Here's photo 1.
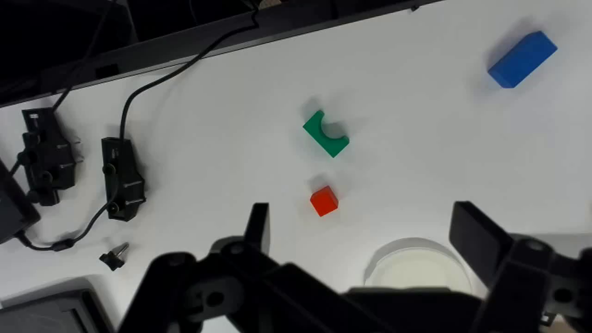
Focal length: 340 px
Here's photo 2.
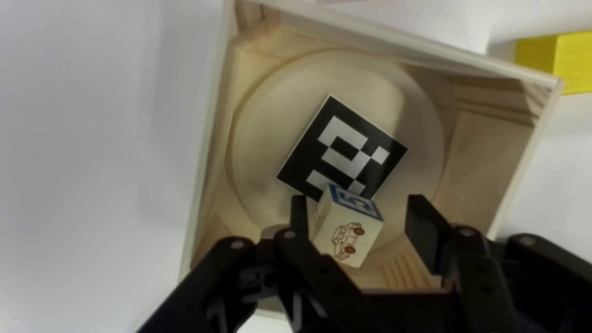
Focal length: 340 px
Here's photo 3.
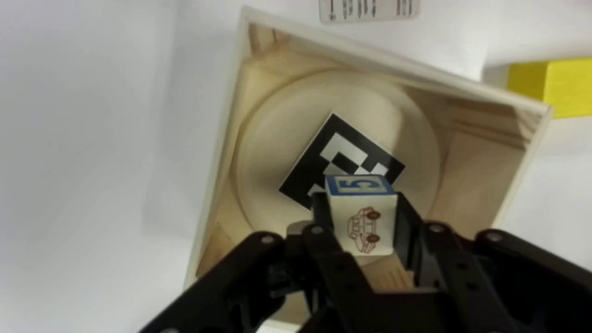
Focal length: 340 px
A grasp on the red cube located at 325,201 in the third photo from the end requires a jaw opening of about 4 centimetres.
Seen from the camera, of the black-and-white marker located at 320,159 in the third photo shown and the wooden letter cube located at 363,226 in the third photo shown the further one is the black-and-white marker.
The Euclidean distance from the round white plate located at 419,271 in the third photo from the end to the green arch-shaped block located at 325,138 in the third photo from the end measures 24 centimetres.
